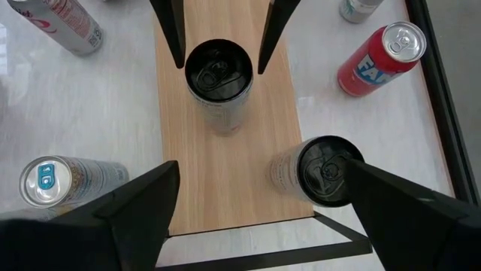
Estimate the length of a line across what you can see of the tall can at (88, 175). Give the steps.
Physical span: about 13.5 cm
Opposite edges: (19, 186), (126, 170)
Span in the image = sqrt((126 - 19)^2 + (186 - 170)^2) = 108 px
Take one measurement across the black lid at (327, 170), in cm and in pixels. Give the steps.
Physical span: about 5.4 cm
Opposite edges: (317, 202), (338, 137)
Span in the image = sqrt((338 - 317)^2 + (202 - 137)^2) = 68 px
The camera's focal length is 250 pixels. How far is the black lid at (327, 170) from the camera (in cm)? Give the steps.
Distance = focal length * physical span / span in the image = 250 * 5.4 / 68 = 19.9 cm
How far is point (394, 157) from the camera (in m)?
0.40
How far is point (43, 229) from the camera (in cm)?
3.9
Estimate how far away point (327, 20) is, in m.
0.43
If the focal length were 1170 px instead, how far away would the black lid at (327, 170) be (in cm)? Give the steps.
Distance = focal length * physical span / span in the image = 1170 * 5.4 / 68 = 92.9 cm
